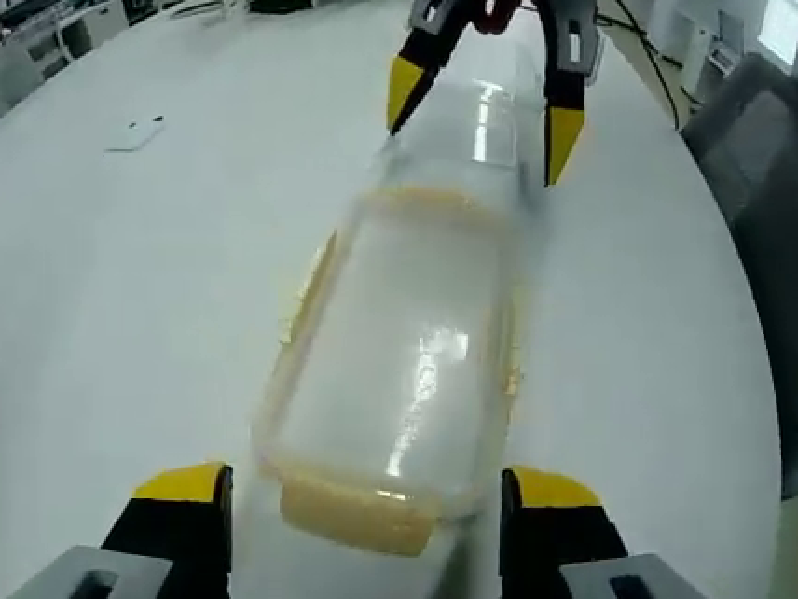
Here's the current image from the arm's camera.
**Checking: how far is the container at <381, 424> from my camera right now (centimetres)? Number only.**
17.0

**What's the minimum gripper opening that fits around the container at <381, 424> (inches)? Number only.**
4.5

